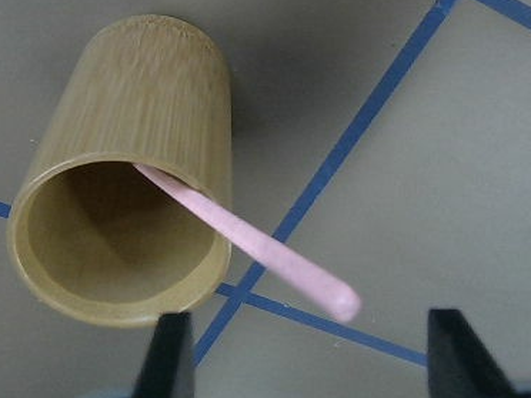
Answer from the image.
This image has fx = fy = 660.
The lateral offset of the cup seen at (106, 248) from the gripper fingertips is 0.08 m left.
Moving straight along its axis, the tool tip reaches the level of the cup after 0.13 m.
